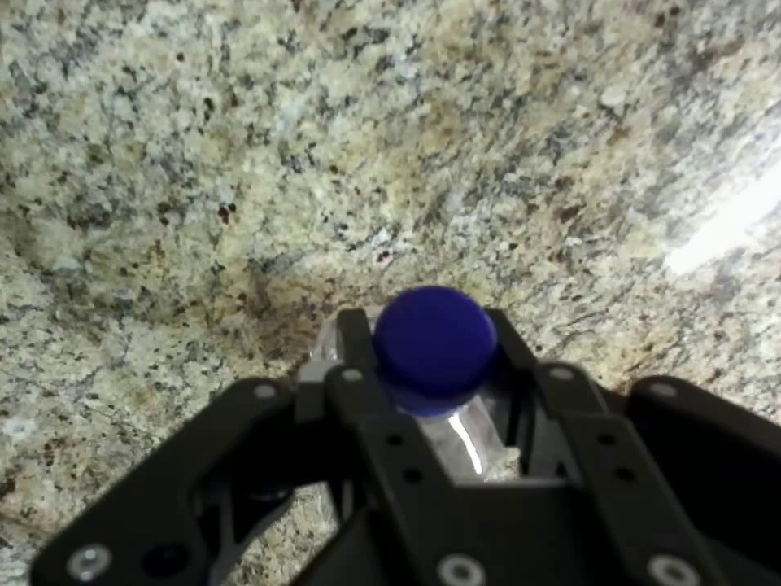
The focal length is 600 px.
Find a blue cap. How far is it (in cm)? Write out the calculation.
Pixel: (434, 338)
Endpoints: (397, 295), (469, 398)
Apparent size = √((469 − 397)² + (398 − 295)²) = 126 px
Actual size ≈ 2.9 cm
Depth = focal length × actual size / apparent size = 600 × 2.9 / 126 = 13.8 cm
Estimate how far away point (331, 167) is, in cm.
25.8
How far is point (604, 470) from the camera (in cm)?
9.1
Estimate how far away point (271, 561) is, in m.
0.397
